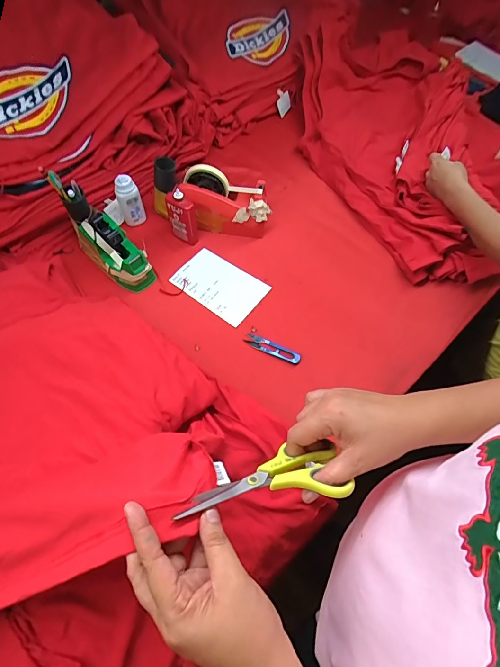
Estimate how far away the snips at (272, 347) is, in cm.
62.9
